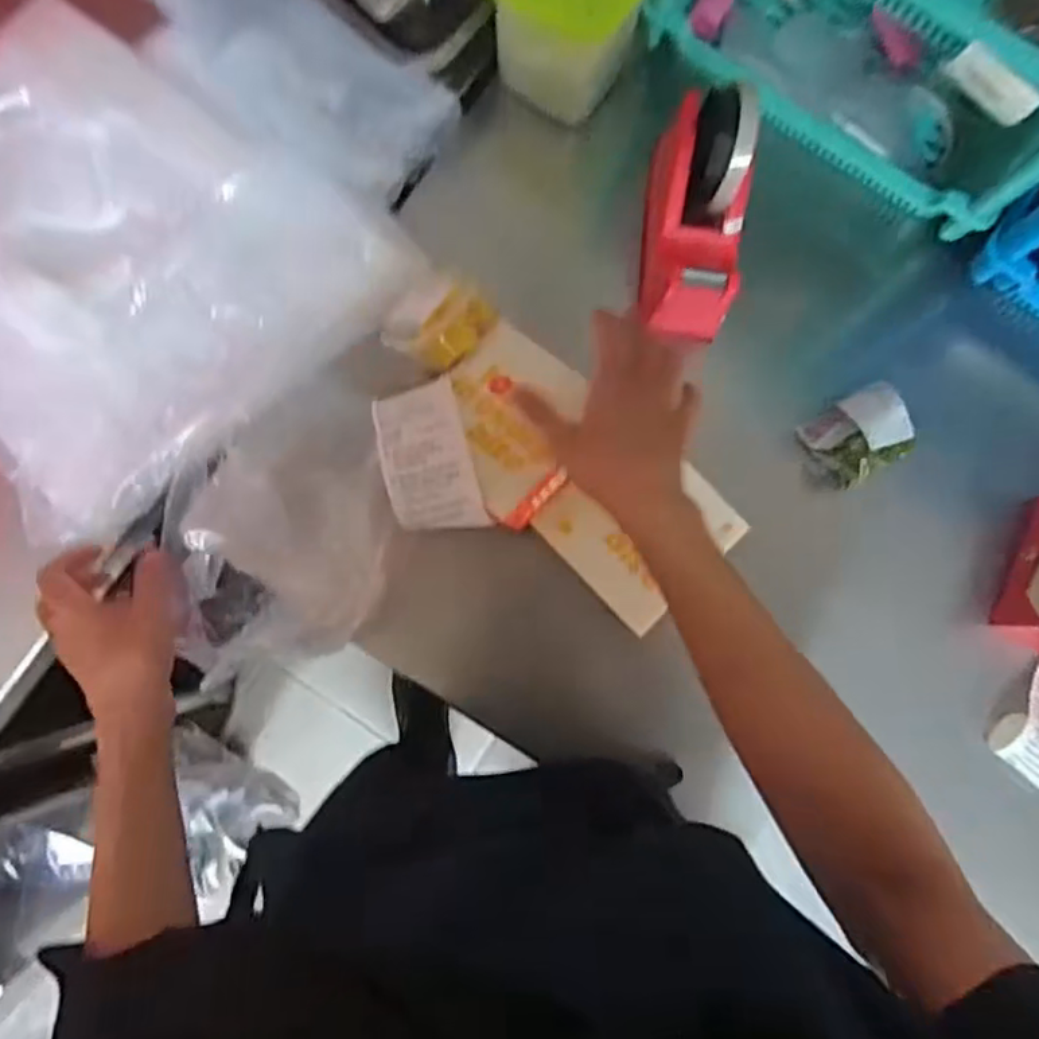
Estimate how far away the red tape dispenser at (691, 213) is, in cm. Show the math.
Edge pixels: (712, 86), (680, 339)
Physical size ≈ 18.0 cm
Apparent size = √((712 - 680)² + (339 - 86)²) = 255 px
Focal length ≈ 790 px
Distance from the camera = focal length · physical size / apparent size = 790 · 18.0 / 255 = 55.8 cm
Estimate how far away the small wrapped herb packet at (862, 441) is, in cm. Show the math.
Edge pixels: (806, 469), (907, 408)
Physical size ≈ 8.7 cm
Apparent size = √((907 - 806)² + (469 - 408)²) = 118 px
Distance from the camera = focal length · physical size / apparent size = 790 · 8.7 / 118 = 58.2 cm
